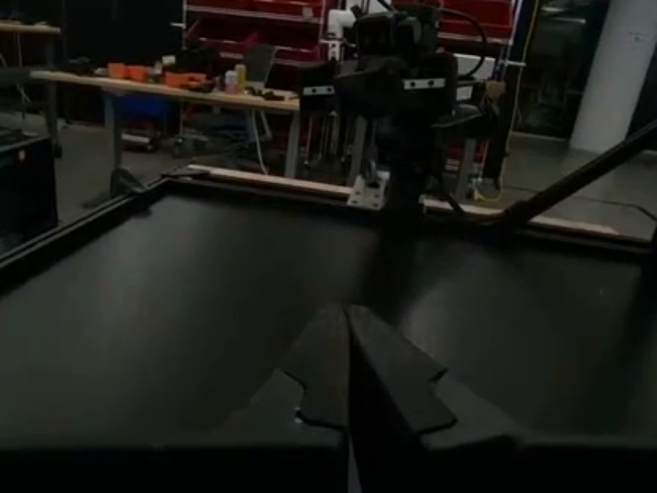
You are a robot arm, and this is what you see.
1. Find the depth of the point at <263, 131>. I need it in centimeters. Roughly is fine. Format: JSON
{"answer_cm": 354}
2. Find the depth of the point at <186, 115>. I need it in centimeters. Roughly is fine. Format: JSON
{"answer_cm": 404}
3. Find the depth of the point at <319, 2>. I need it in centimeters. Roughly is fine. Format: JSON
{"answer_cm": 385}
